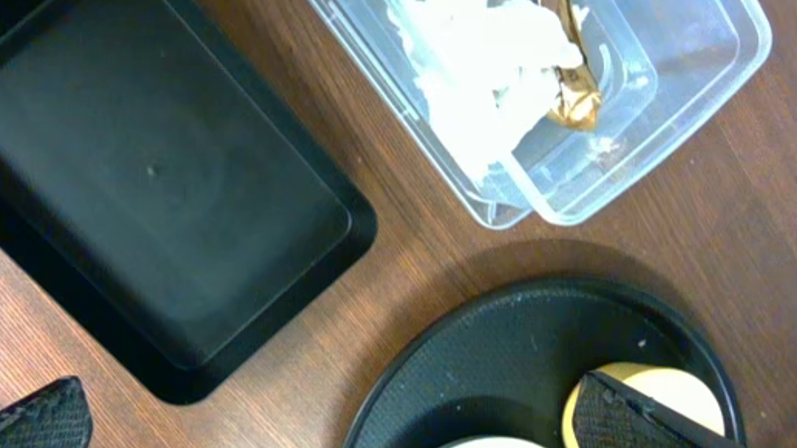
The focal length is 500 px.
If something struck the black rectangular tray seen at column 73, row 102 on its left as seen in the photo, would the black rectangular tray seen at column 73, row 102 move toward the edge or the middle of the frame? Answer: The middle
Which side edge of the image, right or left, would the black rectangular tray seen at column 73, row 102 reach if pushed sideways along the longest route out? Answer: Right
